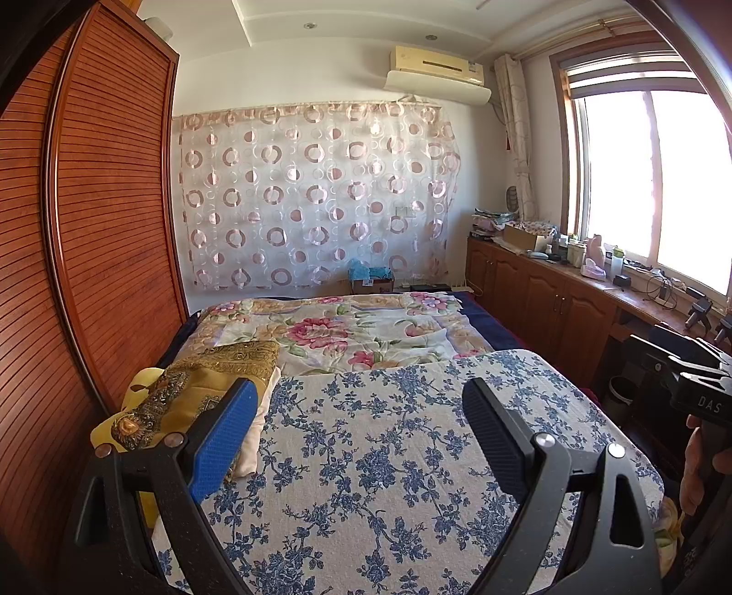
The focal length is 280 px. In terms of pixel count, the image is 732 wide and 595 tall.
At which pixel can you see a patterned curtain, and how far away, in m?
[316, 192], 1.922 m

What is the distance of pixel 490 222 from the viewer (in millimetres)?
1916

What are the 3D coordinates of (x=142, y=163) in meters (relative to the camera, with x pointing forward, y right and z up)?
(0.712, -0.804, 0.536)

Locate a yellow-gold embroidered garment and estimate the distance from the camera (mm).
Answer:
(183, 394), 315 mm

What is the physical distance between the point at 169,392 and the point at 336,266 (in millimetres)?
1875

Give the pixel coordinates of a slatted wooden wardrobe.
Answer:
(92, 220)

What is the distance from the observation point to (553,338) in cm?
136.9

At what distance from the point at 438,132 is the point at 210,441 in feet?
7.79

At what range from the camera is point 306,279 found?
84.12 inches

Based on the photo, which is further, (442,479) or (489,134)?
(489,134)

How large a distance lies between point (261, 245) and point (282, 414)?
1.82 meters

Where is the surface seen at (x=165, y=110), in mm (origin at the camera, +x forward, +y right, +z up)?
(761, -820, 835)

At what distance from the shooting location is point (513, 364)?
19.77 inches

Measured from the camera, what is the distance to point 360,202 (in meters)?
2.00

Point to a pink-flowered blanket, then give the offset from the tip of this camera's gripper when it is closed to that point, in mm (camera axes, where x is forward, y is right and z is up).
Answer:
(348, 330), offset (1056, -44, -60)

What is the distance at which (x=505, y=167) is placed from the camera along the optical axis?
2.00m

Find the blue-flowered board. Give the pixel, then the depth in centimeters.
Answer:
(389, 458), 32.3 centimeters

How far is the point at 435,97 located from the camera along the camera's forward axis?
1733 mm

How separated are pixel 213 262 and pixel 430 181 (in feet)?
5.88

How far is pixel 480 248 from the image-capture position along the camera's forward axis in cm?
206.4

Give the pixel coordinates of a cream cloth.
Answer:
(252,453)

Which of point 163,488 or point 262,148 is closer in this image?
point 163,488

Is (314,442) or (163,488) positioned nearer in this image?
(163,488)
